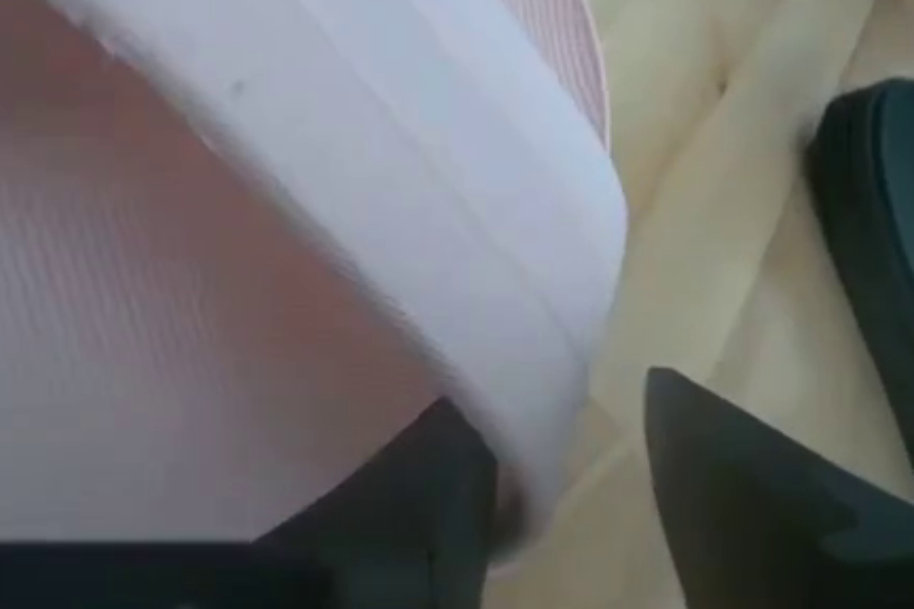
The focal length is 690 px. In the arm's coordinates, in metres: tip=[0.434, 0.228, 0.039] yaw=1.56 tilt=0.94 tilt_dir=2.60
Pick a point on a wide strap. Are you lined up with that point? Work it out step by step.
Wide strap: at (477, 345)
Spot straight below the gripper: (444, 429)
Error right in the image ≈ -0.025 m (measured parallel to the ground, though from here the point appears right of the landing spot)
Error up in the image ≈ 0.000 m
Image right, in the arm's axes = (cos(yaw), sin(yaw)) = (cos(1.56), sin(1.56)) = (0.011, 1.000)
Image up, in the arm's axes = (-sin(yaw), cos(yaw)) = (-1.000, 0.011)
Move = error right × image right + error up × image up = -0.025 × (0.011, 1.000) + 0.000 × (-1.000, 0.011) = (0.000, -0.025) m
Goal = tip + move = (0.434, 0.228) + (0.000, -0.025) = (0.434, 0.203) m
Distance to move = √(0.000² + (-0.025)²) = 0.025 m
Lined up (within 0.02 m)? 0.025 ≥ 0.02, so no
